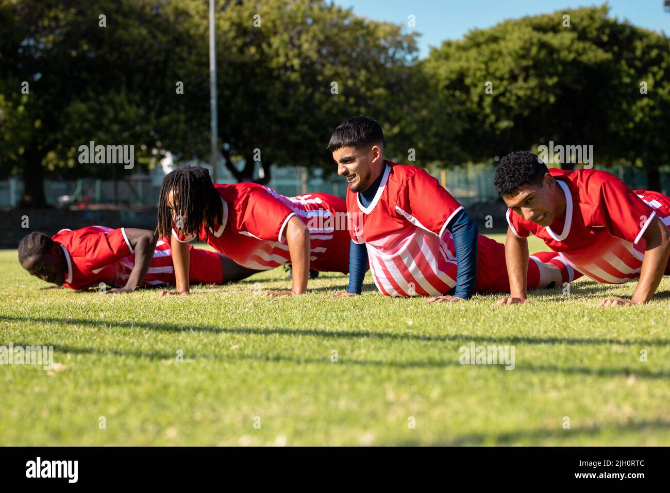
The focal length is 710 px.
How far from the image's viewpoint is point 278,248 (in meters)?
7.69

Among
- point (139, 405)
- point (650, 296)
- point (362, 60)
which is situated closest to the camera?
point (139, 405)

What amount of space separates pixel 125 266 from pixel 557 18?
33.7m

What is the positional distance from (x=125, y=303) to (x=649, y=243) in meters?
4.88

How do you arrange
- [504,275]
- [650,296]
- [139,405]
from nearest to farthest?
[139,405]
[650,296]
[504,275]

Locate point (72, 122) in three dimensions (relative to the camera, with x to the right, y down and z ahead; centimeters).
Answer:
(-988, -465, 2673)

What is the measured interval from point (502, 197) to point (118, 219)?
2813 cm

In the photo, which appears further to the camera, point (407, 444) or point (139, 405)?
point (139, 405)

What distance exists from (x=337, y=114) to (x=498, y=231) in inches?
346

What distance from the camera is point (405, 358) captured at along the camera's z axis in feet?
13.2

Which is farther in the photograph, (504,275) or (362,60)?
(362,60)

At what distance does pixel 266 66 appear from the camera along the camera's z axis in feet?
102

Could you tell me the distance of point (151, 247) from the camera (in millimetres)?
8438

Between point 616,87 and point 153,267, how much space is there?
33.4 meters

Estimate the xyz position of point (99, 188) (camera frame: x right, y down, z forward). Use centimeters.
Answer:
(-1125, -278, 3391)

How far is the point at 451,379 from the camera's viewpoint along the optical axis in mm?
3498

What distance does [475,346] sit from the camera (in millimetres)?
4277

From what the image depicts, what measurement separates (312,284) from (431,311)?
11.9 ft

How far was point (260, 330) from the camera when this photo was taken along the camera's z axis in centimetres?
517

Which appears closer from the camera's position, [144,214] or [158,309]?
[158,309]

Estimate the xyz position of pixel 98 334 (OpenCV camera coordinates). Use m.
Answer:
(-1.75, 0.65, 5.25)

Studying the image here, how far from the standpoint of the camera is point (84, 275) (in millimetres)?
8719

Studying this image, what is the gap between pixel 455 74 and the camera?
119 ft
